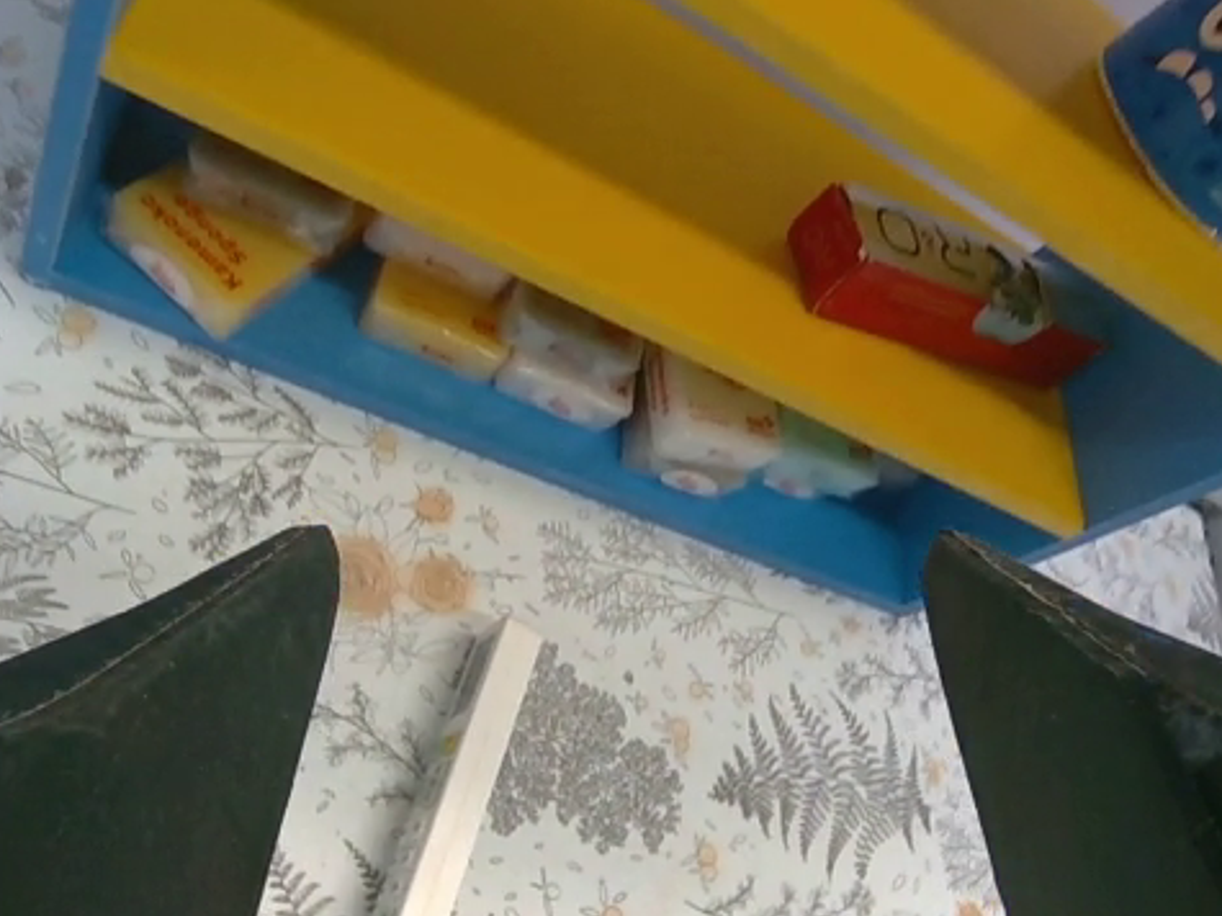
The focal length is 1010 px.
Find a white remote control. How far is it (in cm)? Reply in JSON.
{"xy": [430, 863], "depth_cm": 37.2}
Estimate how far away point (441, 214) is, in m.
0.369
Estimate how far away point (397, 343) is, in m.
0.486
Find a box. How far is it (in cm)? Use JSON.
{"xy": [886, 271], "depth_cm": 45.0}
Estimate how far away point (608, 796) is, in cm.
46.4
